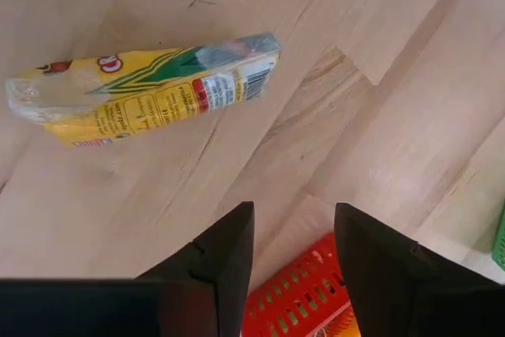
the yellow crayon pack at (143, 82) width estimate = 1.2in
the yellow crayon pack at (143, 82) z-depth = 4.7in
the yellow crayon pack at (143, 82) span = 3.6in
